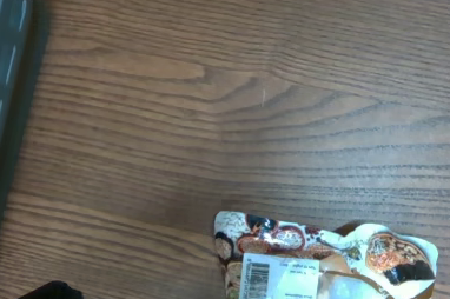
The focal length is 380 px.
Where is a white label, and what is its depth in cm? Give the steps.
Pixel: (278, 279)
Opposite edges: (240, 285), (316, 292)
Span in pixels = sqrt((316 - 240)^2 + (292 - 285)^2) = 76 px
Actual span: about 4.8 cm
Distance = focal length * actual span / span in pixels = 380 * 4.8 / 76 = 24.0 cm
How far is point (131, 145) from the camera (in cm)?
28.4
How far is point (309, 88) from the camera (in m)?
0.279
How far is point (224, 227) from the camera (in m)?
0.259
